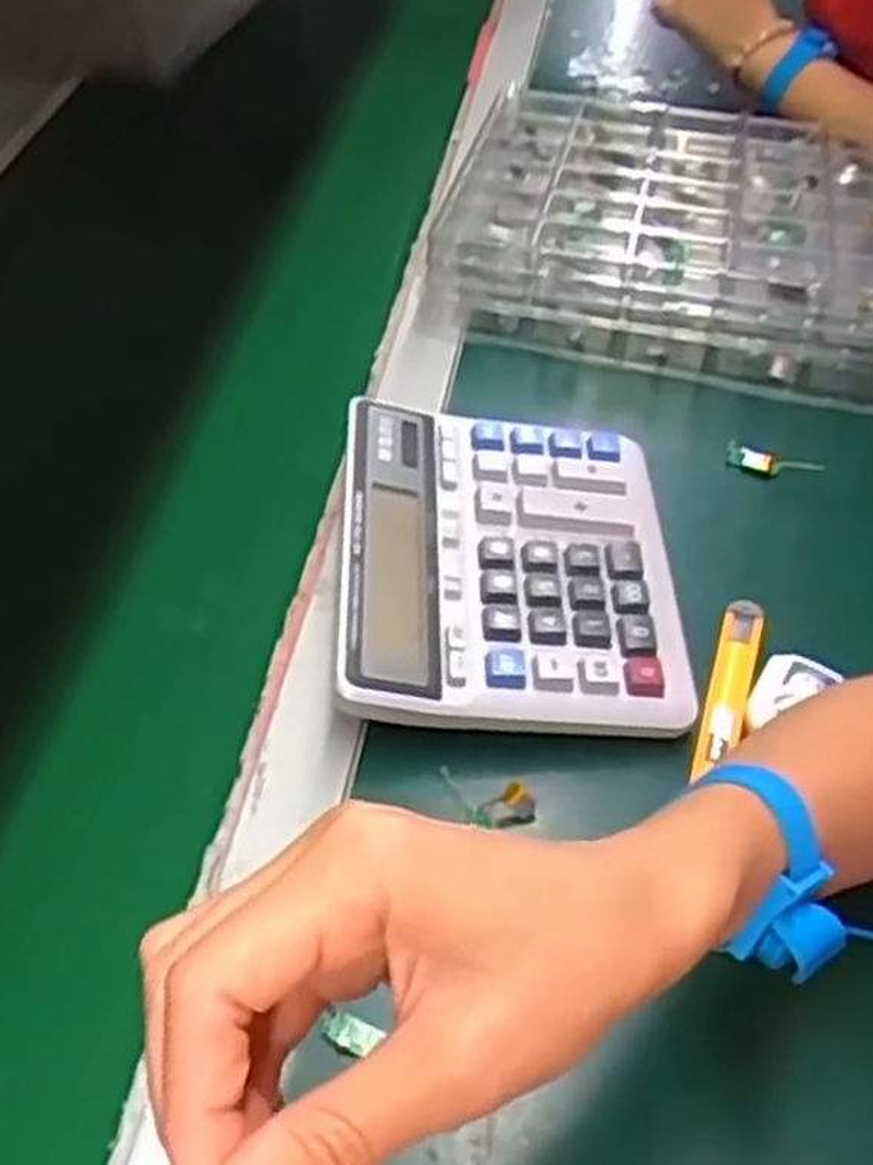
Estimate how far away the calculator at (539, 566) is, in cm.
53.6
